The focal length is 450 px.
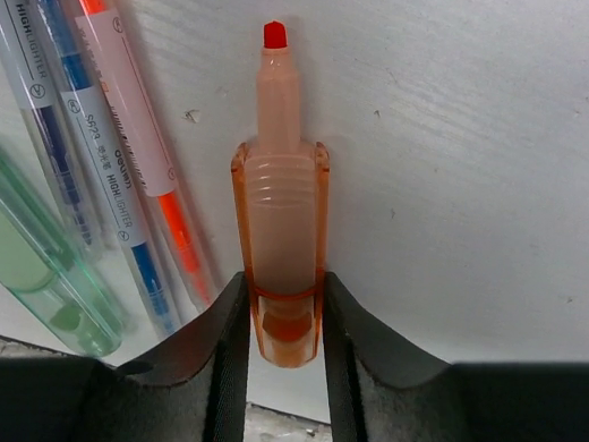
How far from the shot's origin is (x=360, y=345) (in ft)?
0.30

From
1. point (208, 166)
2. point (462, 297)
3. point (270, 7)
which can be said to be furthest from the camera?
point (462, 297)

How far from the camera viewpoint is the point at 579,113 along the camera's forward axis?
11.7 centimetres

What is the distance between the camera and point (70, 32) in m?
0.11

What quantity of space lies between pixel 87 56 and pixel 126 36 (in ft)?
0.04

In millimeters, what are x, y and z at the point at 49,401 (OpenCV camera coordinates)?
(-18, 13, 32)

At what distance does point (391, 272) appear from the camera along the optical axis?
14.7 centimetres

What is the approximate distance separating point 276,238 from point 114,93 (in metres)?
0.06

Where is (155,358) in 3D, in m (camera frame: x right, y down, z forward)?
(-0.026, 0.026, 0.082)

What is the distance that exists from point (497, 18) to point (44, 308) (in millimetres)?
159

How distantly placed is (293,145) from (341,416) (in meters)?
0.07

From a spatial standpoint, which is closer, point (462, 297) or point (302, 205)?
point (302, 205)

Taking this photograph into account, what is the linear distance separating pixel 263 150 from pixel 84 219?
63 mm

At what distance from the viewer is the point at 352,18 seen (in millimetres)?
107

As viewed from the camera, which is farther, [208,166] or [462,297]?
[462,297]

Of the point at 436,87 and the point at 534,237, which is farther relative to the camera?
the point at 534,237

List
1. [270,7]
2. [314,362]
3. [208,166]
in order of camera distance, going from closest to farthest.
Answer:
1. [270,7]
2. [208,166]
3. [314,362]

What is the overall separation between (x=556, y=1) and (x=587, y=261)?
0.08 m

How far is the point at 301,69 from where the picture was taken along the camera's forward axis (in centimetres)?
11.4

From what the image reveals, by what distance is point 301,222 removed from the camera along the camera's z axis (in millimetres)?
127

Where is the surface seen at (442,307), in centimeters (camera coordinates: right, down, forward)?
(5.1, 3.0, 15.4)

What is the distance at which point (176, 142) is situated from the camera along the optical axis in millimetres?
126

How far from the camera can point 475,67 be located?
112 millimetres
